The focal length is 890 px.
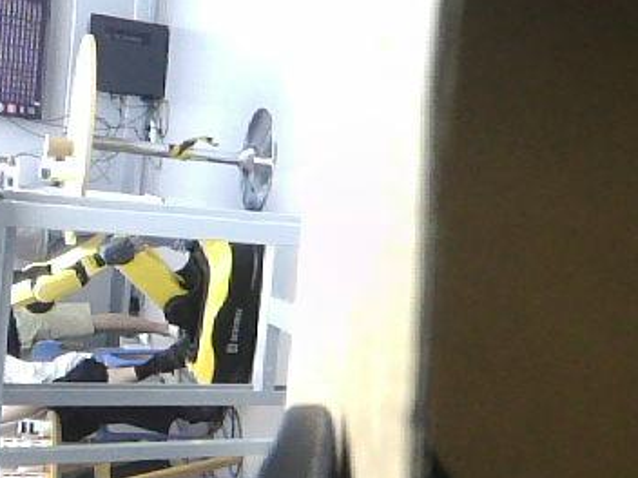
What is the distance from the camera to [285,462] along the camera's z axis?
9.9 centimetres

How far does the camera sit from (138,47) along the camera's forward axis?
4.653 m

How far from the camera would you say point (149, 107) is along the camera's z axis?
4630 mm

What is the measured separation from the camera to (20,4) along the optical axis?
467.5 cm

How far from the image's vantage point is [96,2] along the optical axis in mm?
4785

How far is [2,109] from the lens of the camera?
4.675m

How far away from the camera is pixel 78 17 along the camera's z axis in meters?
4.761
